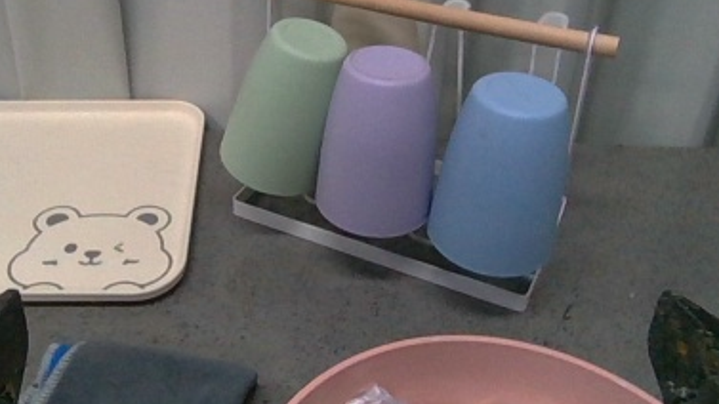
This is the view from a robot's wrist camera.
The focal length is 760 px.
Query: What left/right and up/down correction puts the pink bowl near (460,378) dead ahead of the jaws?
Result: 8.3 centimeters right / 19.8 centimeters down
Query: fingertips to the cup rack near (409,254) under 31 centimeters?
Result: nope
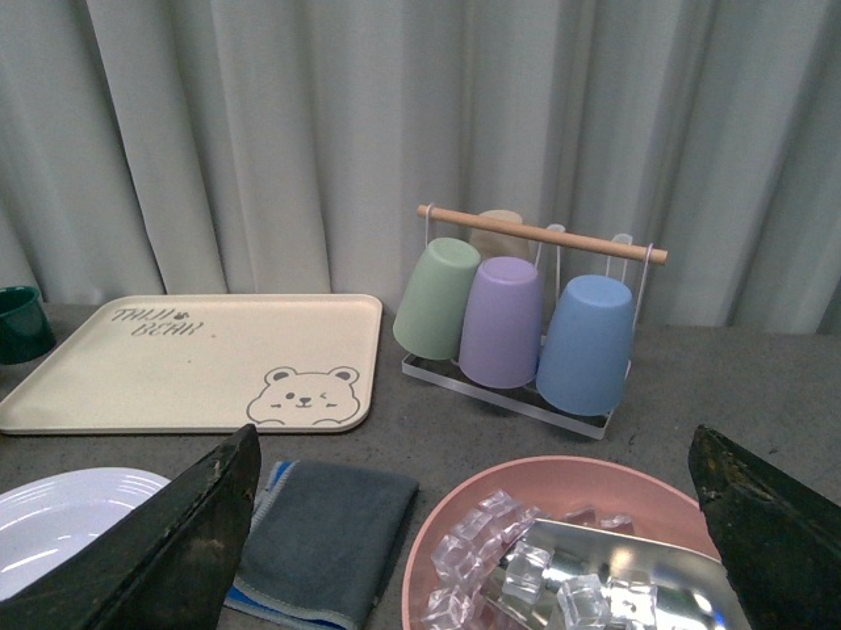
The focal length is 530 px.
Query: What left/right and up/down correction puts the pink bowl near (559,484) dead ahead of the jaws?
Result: 8.3 centimeters right / 19.8 centimeters down
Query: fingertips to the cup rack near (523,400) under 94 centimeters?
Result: yep
